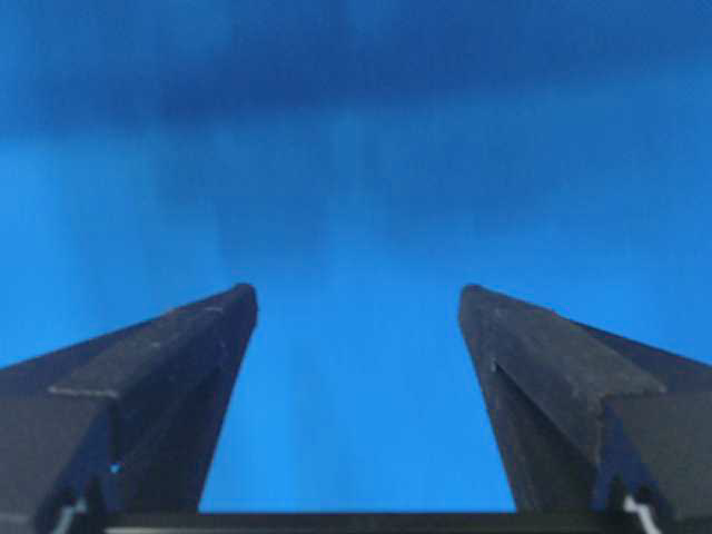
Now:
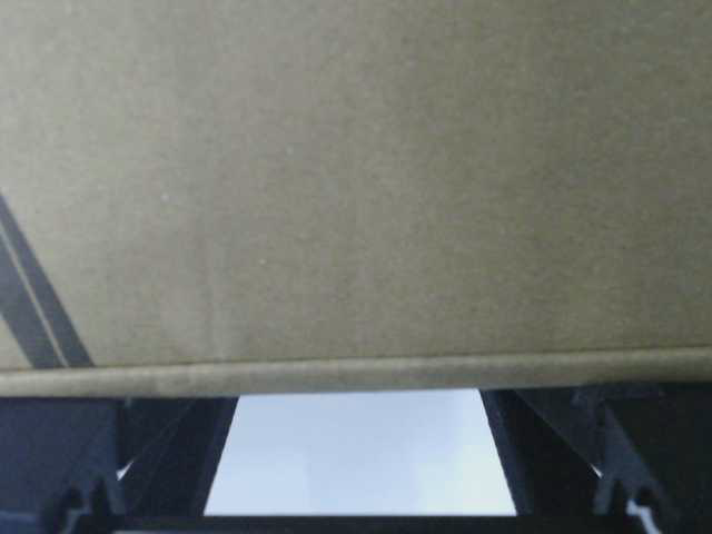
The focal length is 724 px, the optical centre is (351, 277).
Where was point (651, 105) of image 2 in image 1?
out of view
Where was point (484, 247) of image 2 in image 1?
out of view
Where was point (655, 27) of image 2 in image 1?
out of view
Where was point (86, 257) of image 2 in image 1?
out of view
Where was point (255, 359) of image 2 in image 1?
out of view
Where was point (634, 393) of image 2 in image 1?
moved
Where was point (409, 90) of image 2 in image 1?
out of view
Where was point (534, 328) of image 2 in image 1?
out of view
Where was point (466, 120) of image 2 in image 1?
out of view
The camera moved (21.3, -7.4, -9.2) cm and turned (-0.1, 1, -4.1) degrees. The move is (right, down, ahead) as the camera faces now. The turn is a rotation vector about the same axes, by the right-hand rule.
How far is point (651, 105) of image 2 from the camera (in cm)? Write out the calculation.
Same point in image 1: out of view, so can't triangulate
Estimated depth ~ 7.9 cm
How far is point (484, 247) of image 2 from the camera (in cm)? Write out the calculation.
Same point in image 1: out of view, so can't triangulate
Estimated depth ~ 8.8 cm
